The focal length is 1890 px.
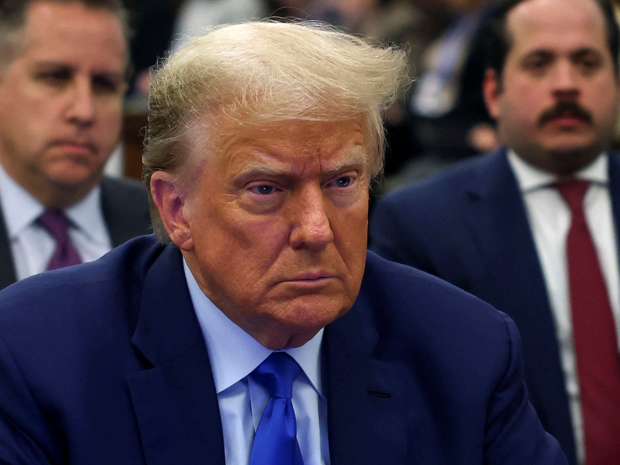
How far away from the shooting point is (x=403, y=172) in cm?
1001

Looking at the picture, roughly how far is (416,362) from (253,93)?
76cm

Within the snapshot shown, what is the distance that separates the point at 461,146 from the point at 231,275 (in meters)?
6.52

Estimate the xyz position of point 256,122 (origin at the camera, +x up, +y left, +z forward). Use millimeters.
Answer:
(177, 86, 3047)

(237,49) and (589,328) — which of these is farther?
(589,328)

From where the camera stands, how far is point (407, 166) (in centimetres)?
1008

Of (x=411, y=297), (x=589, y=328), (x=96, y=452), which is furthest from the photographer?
(x=589, y=328)

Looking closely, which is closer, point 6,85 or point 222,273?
point 222,273

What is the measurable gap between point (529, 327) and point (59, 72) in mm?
1517

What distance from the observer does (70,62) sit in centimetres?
537

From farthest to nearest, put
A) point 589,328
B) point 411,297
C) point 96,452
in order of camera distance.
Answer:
point 589,328 → point 411,297 → point 96,452

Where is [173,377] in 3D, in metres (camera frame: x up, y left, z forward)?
(-0.25, 0.24, 3.27)

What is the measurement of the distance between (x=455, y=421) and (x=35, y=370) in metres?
0.80

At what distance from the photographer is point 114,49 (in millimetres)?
5569

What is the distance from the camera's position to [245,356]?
3.38 m

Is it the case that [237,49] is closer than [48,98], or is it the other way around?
[237,49]

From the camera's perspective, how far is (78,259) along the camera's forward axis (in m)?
5.37

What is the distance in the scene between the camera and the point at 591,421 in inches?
195

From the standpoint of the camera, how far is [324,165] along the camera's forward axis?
3.10 meters

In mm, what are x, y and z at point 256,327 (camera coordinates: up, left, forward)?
(-169, 95, 3340)

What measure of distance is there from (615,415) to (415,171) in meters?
4.74

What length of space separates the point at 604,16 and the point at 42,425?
3.00 metres

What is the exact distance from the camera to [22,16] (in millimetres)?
5527
